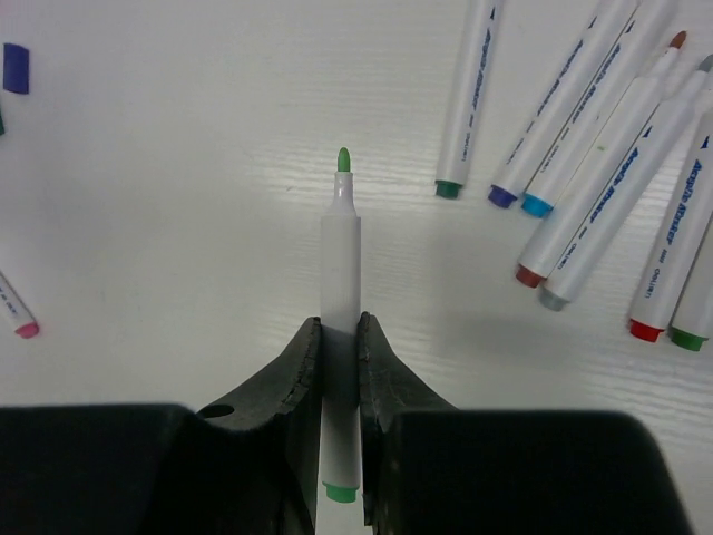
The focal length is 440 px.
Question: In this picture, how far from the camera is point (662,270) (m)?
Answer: 0.172 m, roughly.

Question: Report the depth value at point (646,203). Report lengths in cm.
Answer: I'd say 17.5 cm.

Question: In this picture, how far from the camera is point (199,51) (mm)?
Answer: About 248 mm from the camera.

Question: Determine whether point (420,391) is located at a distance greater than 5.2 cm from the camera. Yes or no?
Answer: Yes.

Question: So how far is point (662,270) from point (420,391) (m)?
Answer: Around 0.140 m.

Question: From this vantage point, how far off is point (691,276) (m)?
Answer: The depth is 0.171 m.

